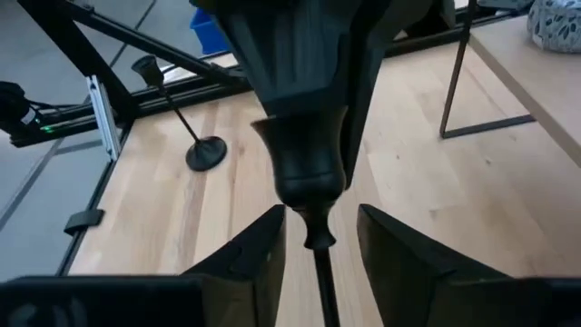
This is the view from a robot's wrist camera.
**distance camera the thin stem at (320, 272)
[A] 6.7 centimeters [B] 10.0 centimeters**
B

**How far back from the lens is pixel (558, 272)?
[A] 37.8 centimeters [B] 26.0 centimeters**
B

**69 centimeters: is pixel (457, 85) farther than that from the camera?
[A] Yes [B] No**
B

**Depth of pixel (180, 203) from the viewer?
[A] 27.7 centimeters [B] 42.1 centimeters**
B

